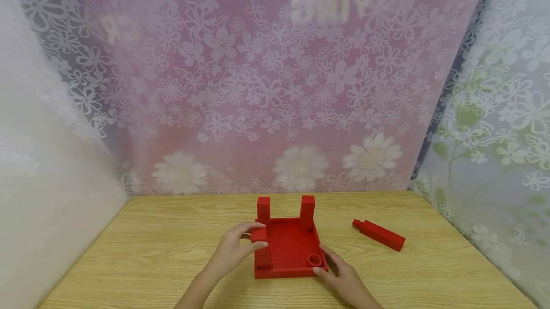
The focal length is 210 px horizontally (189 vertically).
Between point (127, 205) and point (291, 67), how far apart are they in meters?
0.689

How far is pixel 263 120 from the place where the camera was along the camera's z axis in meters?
0.583

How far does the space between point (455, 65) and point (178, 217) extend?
91.4cm

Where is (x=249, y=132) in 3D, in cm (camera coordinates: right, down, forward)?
(-7.5, -7.0, 60.2)

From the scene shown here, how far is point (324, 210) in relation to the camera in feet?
2.168

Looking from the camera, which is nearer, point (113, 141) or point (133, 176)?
point (113, 141)

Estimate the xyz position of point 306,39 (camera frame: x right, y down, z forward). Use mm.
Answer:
(71, -291, 485)

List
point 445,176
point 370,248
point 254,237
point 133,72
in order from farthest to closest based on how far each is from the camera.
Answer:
point 445,176 > point 370,248 > point 133,72 > point 254,237

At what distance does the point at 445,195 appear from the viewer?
636mm

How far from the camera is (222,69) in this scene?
52.3 cm

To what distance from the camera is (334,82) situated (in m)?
0.550

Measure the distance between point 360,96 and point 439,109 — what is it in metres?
0.261

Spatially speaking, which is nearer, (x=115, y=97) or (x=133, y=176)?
(x=115, y=97)

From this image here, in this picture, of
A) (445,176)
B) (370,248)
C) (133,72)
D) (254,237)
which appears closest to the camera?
(254,237)

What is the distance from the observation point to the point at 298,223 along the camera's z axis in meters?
0.570

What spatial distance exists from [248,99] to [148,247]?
50.2 centimetres

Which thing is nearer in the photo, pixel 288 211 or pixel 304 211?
pixel 304 211

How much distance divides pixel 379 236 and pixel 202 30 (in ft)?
2.286

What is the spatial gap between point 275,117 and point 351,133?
0.231m

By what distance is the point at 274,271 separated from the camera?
468 mm

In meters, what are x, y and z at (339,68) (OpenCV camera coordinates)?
(0.160, -0.236, 0.531)

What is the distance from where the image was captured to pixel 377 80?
0.551 meters

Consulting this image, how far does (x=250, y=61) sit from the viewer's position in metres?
0.514
